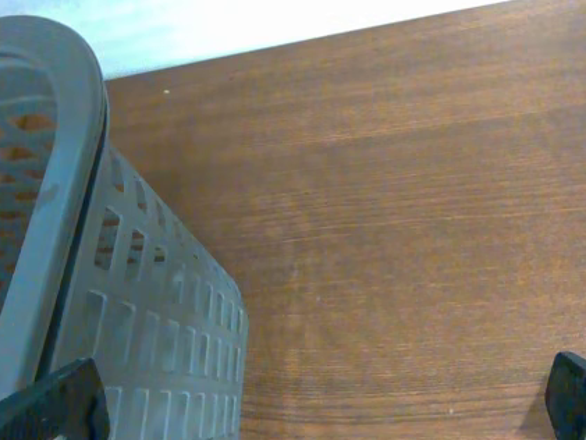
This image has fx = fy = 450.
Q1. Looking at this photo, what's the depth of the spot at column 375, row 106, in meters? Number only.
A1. 0.479

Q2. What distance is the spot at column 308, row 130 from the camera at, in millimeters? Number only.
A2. 493

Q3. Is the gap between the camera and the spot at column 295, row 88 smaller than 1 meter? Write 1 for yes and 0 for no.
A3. 1

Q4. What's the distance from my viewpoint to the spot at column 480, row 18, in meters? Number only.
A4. 0.481

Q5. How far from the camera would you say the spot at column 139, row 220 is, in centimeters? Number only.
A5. 23.3

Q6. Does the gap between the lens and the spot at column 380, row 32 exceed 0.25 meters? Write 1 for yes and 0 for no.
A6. 1

